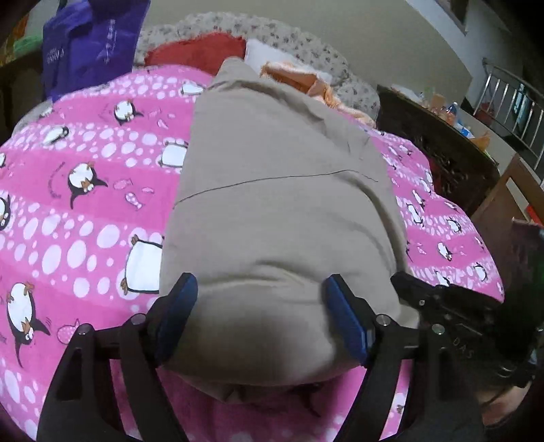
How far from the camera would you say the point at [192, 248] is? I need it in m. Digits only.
0.113

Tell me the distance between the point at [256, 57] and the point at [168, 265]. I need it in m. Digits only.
0.843

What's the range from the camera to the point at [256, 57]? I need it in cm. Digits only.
62.8

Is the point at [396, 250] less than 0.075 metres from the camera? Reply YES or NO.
NO

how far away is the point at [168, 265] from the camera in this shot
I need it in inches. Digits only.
4.5

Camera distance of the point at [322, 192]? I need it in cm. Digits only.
14.1

